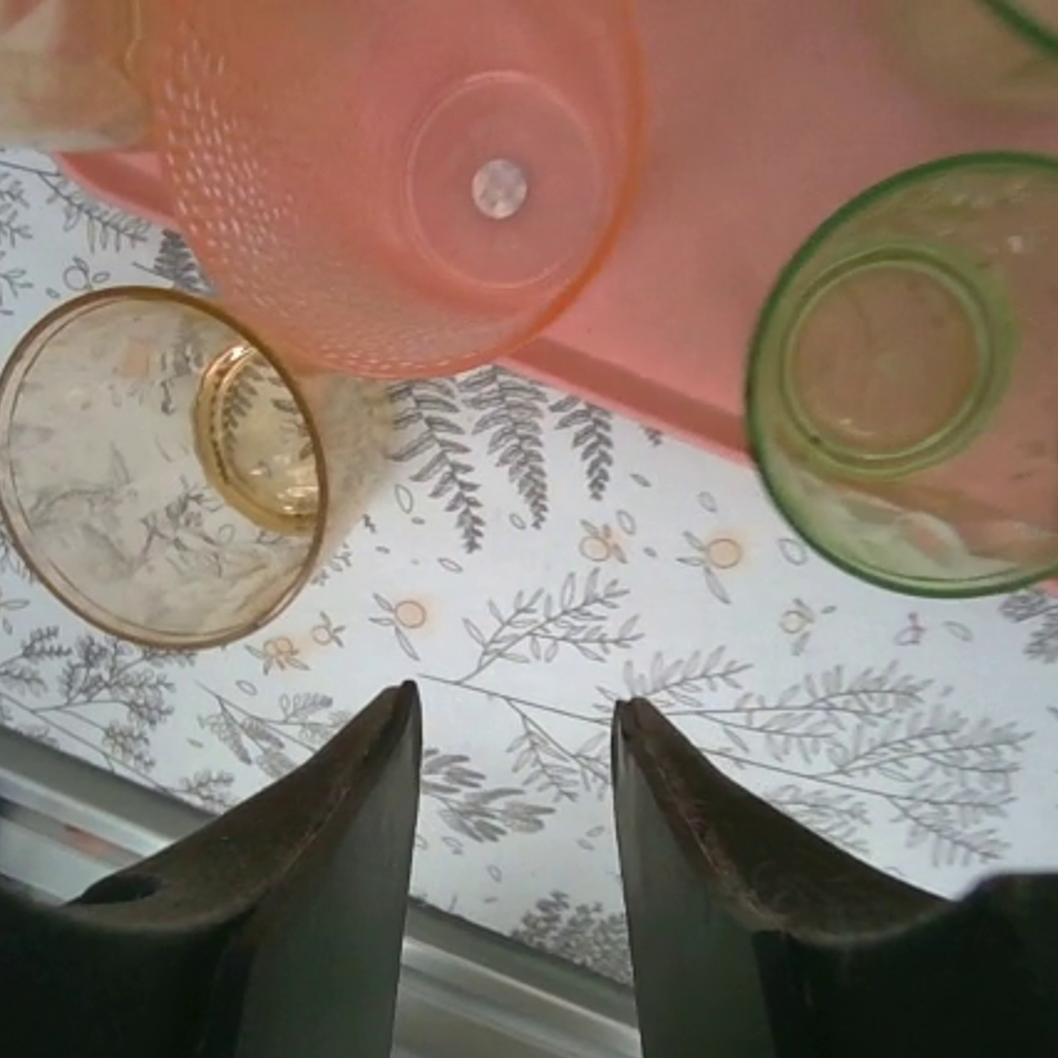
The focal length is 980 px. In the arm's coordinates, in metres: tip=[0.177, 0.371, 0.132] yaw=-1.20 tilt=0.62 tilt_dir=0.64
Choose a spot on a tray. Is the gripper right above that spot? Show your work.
Tray: at (721, 125)
Going straight down, the gripper lands at: (607, 543)
Error right in the image ~ 0.025 m
Error up in the image ~ 0.103 m
Image right, in the arm's axes = (cos(yaw), sin(yaw)) = (cos(-1.20), sin(-1.20)) = (0.362, -0.932)
Image up, in the arm's axes = (-sin(yaw), cos(yaw)) = (0.932, 0.362)
Move = error right * image right + error up * image up = 0.025 * (0.362, -0.932) + 0.103 * (0.932, 0.362) = (0.105, 0.014) m
Target = tip + move = (0.177, 0.371) + (0.105, 0.014) = (0.282, 0.385) m
Length of the move = sqrt(0.105**2 + 0.014**2) = 0.106 m
Lined up (within 0.02 m)? 0.106 >= 0.02, so no
